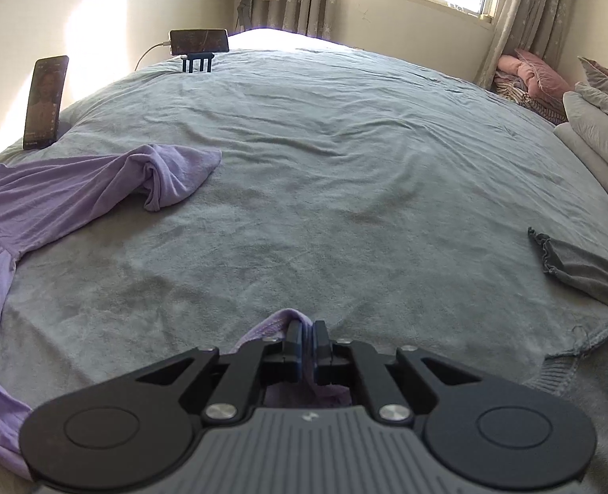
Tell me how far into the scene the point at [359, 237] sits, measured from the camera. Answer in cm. It's roughly 28.7 centimeters from the lens.
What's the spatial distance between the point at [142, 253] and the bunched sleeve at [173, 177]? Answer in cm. I get 8.9 centimeters.
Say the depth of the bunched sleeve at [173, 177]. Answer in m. Approximately 0.270 meters.
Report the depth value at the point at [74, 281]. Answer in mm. Estimated at 189 millimeters.
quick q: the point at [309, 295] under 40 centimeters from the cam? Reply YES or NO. YES
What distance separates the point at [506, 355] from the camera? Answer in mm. It's 208 millimeters away.
